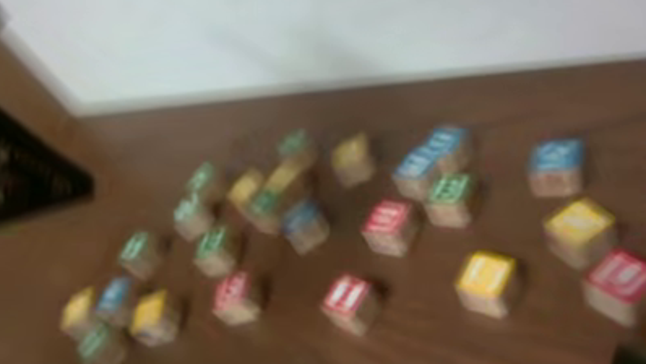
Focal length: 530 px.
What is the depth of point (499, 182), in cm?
45.5
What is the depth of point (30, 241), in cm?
75.6
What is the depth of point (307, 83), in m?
0.696
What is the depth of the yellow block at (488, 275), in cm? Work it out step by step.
Physical span ≈ 3.1 cm
Opposite edges: (464, 267), (507, 281)
Span in pixels = √((507 − 464)² + (281 − 267)²) = 45 px
Distance from the camera = focal length × physical span / span in pixels = 530 × 3.1 / 45 = 36.5 cm
